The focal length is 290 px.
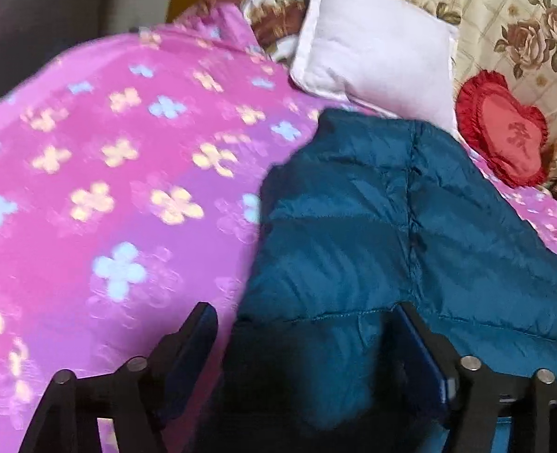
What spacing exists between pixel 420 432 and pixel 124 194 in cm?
24.1

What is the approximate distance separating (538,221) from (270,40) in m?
0.81

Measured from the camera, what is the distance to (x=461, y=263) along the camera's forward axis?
5.49 inches

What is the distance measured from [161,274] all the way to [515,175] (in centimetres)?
92.9

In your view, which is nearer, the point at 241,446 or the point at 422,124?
the point at 241,446

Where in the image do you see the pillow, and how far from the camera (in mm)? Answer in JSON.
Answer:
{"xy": [374, 54], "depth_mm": 453}

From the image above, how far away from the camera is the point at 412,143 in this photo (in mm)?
194

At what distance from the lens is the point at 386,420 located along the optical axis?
84 millimetres

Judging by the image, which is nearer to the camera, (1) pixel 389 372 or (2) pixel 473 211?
(1) pixel 389 372

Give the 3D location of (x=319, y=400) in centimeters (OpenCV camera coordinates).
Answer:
(1.3, 6.3, 8.8)

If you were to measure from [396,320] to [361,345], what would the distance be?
0.057 feet

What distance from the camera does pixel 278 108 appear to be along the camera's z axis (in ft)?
1.22

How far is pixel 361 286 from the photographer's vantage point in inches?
4.67

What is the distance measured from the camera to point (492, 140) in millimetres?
634

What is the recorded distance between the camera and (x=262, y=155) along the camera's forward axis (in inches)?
11.26

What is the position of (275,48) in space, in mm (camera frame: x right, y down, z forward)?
(-16, -405, 562)

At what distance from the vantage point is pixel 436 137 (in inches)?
7.93
